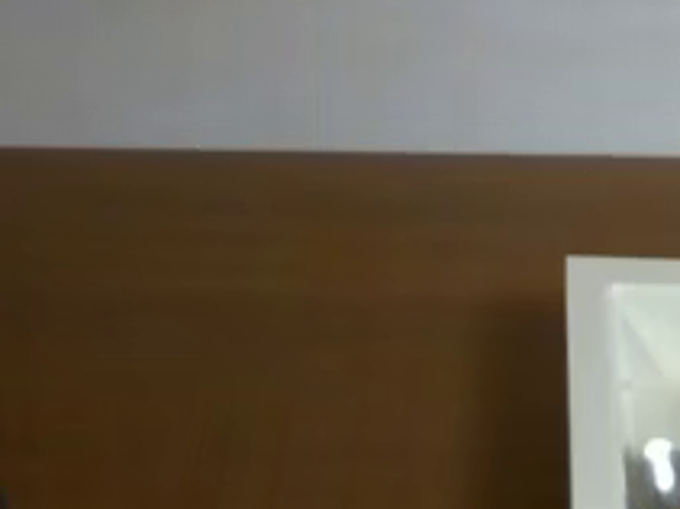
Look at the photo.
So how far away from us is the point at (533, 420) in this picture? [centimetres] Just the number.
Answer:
46.0
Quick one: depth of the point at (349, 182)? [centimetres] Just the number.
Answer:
64.4
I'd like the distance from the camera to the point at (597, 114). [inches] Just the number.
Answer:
24.7
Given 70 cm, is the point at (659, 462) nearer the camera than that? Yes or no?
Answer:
Yes.
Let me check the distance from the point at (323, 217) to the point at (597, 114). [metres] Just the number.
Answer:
0.179
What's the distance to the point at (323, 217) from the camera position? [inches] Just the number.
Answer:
24.1
